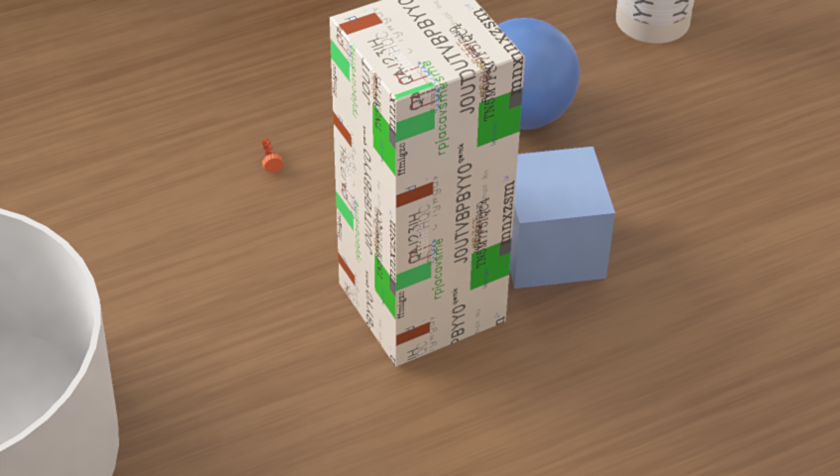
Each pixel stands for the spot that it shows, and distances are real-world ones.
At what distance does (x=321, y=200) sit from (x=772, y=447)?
0.973 feet

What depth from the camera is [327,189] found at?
3.264ft

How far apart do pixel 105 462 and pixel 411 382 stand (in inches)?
6.54

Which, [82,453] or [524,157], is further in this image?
[524,157]

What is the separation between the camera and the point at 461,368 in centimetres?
90.4

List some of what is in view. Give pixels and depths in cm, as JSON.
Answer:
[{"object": "block", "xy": [560, 218], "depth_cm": 90.8}, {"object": "box", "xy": [425, 169], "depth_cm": 80.6}]

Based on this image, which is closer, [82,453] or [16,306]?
[82,453]

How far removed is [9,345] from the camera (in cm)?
90.6

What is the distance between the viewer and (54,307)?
0.88m

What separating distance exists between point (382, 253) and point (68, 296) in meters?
0.16

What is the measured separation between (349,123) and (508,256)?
117 millimetres

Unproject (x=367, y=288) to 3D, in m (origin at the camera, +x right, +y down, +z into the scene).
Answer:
(-0.028, 0.027, 0.901)

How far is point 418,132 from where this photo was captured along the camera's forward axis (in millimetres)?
786

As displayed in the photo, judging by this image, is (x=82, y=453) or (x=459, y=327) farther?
(x=459, y=327)

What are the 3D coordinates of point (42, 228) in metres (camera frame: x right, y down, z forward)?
(-0.188, -0.005, 0.840)

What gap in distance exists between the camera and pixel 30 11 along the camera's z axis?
1.10 m

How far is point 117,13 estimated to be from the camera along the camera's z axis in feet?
3.62

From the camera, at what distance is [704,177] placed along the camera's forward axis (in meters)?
1.01
